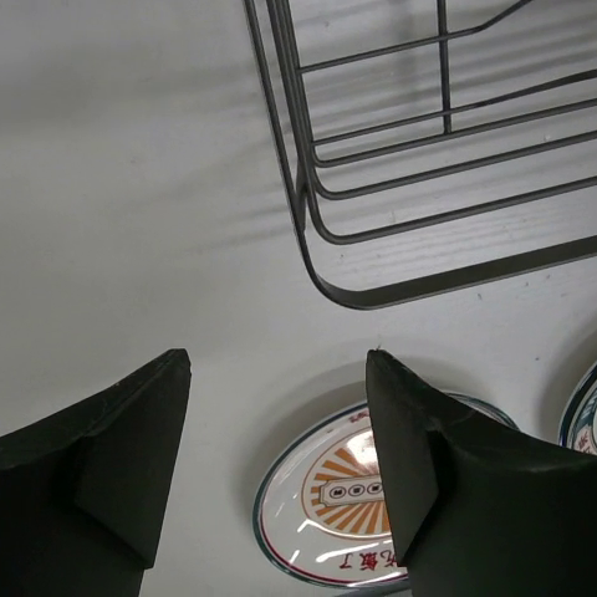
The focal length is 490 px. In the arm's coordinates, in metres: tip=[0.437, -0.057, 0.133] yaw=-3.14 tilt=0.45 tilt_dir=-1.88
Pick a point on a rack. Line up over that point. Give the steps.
Rack: pixel (305, 189)
Spot straight below the gripper: (249, 238)
Gap right in the picture ~ 0.029 m
Gap up in the picture ~ 0.024 m
Picture right, in the arm's axes = (cos(yaw), sin(yaw)) = (cos(-3.14), sin(-3.14)) = (-1.000, -0.002)
Picture up, in the arm's axes = (-sin(yaw), cos(yaw)) = (0.002, -1.000)
Move = gap right * picture right + gap up * picture up = 0.029 * (-1.000, -0.002) + 0.024 * (0.002, -1.000) = (-0.029, -0.024) m
New position = tip + move = (0.437, -0.057) + (-0.029, -0.024) = (0.408, -0.081) m
Length of the move = sqrt((-0.029)**2 + (-0.024)**2) = 0.038 m
Already lined up (within 0.02 m)? 0.038 >= 0.02, so no
